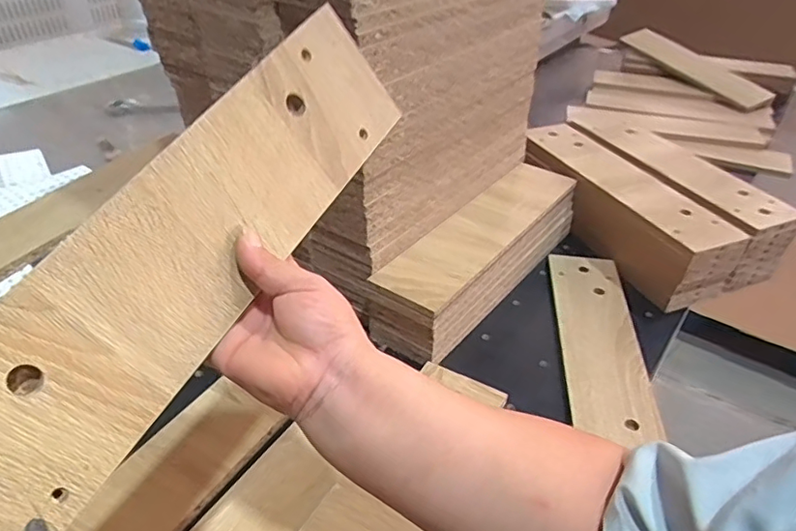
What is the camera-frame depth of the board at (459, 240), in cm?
69.7
